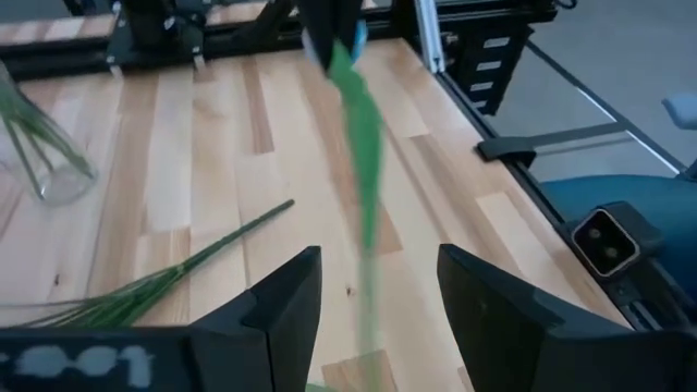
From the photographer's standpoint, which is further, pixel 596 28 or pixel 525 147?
pixel 596 28

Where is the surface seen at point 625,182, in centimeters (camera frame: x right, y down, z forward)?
(48.9, -3.0, 62.0)

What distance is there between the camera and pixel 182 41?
0.48 meters

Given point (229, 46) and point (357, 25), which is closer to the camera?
point (357, 25)

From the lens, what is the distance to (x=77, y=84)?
0.46 m

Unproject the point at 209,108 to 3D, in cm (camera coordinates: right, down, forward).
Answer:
(-17.2, -11.1, 42.9)

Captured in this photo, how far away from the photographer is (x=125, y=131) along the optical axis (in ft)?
1.31

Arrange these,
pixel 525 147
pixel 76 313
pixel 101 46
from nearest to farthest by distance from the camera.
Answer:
pixel 76 313
pixel 525 147
pixel 101 46

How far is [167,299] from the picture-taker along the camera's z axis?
0.27 m

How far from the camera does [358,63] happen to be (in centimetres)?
50.4

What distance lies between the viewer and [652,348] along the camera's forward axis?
4.0 cm

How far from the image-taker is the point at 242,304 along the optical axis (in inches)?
2.66

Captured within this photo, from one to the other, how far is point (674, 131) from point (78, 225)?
7.907 feet

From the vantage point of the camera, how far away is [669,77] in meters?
2.08

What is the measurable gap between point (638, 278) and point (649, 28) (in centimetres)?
321.8

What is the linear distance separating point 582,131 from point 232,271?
197.5cm

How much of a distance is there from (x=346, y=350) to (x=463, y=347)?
0.18 metres
